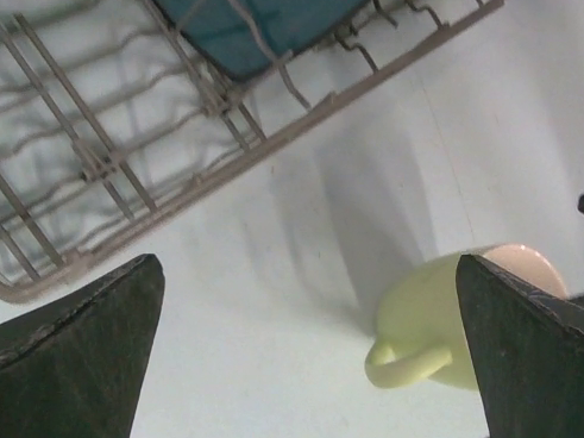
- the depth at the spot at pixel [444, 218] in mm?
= 391
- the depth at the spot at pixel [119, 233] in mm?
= 286
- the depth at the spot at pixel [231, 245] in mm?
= 319
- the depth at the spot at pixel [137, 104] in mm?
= 310
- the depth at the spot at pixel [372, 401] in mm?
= 339
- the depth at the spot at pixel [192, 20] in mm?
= 314
